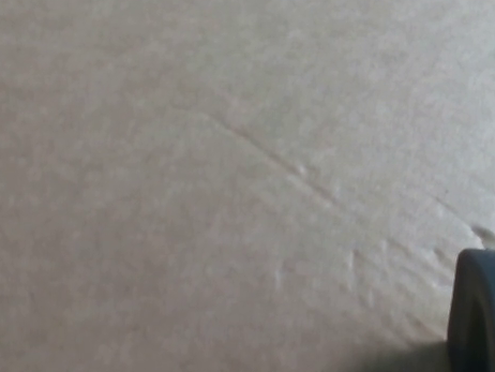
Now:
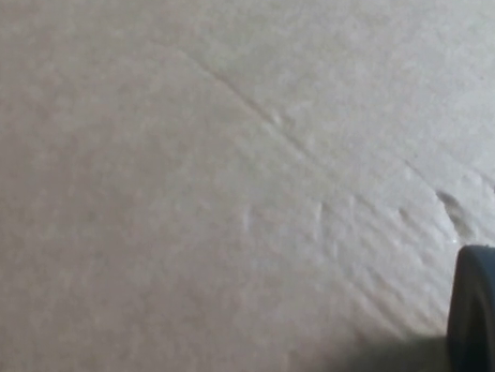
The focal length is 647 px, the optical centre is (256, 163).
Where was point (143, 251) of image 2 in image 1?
[179, 319]
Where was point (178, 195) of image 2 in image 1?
[209, 259]
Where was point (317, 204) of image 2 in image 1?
[349, 252]
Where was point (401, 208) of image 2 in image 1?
[436, 248]
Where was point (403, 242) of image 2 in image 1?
[441, 284]
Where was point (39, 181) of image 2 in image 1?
[74, 259]
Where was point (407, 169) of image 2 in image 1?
[439, 207]
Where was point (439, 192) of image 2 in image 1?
[475, 227]
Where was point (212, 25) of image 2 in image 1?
[231, 83]
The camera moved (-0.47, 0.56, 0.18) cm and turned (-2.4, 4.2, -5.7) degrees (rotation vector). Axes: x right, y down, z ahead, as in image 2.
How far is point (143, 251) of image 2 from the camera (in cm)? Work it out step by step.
Same point in image 1: (179, 319)
Lens distortion: small
Corrected for the turn = (179, 319) rotated by (2.4, -4.2, 5.7) degrees = (117, 282)
Shift in y = 282 - 251 = 31 px
Pixels from centre = 282 - 163 = 119 px
Depth = (focal length * move down - pixels from centre * move ahead) / shift = (647 * 0.56 - 119 * 0.18) / 31 = (362.32 - 21.42) / 31 = 340.9 / 31 = 11.0 cm
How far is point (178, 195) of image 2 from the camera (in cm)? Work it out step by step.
Same point in image 1: (209, 259)
Lens distortion: small
Corrected for the turn = (209, 259) rotated by (2.4, -4.2, 5.7) degrees = (153, 225)
Shift in y = 225 - 195 = 30 px
Pixels from centre = 225 - 163 = 62 px
Depth = (focal length * move down - pixels from centre * move ahead) / shift = (647 * 0.56 - 62 * 0.18) / 30 = (362.32 - 11.16) / 30 = 351.16 / 30 = 11.7 cm
